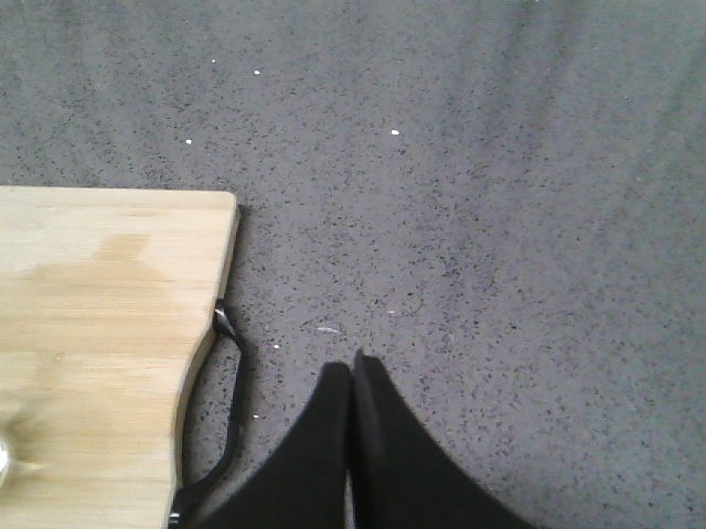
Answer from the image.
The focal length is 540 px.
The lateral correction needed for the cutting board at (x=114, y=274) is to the left.
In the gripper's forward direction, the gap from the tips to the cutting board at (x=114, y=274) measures 7 inches.
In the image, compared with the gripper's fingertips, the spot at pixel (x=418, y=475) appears lower.
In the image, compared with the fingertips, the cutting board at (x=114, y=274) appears higher.
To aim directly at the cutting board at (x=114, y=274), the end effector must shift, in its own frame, down.
